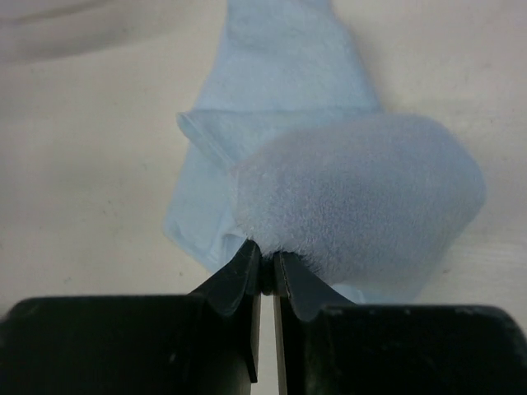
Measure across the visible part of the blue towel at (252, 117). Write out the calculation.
Physical size ≈ 24.7 cm
Edge pixels: (165, 220), (336, 19)
Apparent size = √((336 - 165)² + (220 - 19)²) = 264 px
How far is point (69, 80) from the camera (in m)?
0.381
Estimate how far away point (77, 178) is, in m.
0.389
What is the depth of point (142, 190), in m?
0.351
